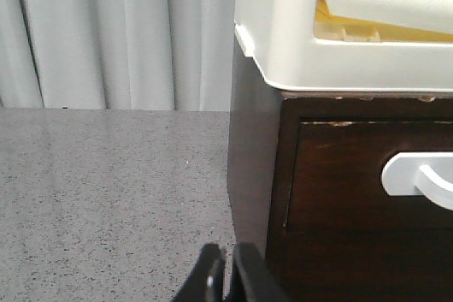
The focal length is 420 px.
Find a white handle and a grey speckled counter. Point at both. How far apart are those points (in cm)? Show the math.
White handle: at (444, 184), depth ≈ 24.2 cm
Grey speckled counter: at (85, 223), depth ≈ 46.2 cm
Offset in the image plane ≈ 28.6 cm
Depth offset = 46.2 - 24.2 = 22.0 cm
Distance = √(offset in the image plane² + depth offset²) = √(28.6² + 22.0²) = 36.1 cm
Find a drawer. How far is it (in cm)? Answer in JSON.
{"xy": [358, 239], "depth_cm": 28.4}
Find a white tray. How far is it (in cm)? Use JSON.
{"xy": [298, 43], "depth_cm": 22.9}
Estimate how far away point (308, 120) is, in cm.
24.1
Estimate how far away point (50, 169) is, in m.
0.56
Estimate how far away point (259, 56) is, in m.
0.28
